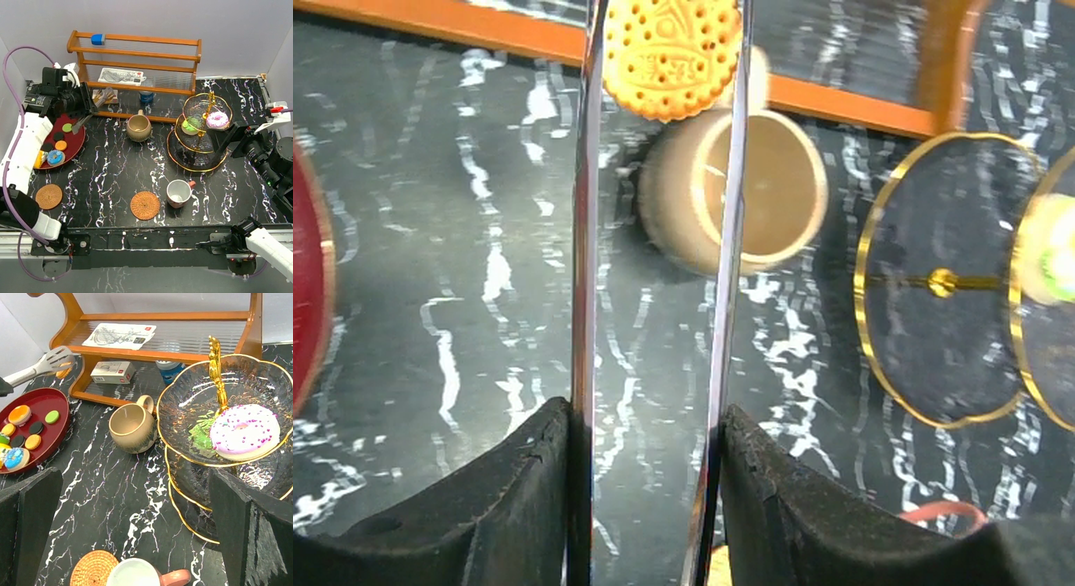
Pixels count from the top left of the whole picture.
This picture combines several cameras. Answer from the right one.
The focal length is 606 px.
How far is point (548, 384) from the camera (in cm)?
39.1
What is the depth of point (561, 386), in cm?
39.5
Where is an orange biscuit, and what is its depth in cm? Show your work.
Pixel: (672, 53)
Edge pixels: (604, 60), (738, 60)
Size in pixels = 738 - 604 = 134 px
Real size ≈ 3.2 cm
Distance from the camera = focal length · real size / size in pixels = 606 · 3.2 / 134 = 14.5 cm
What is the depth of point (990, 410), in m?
0.535
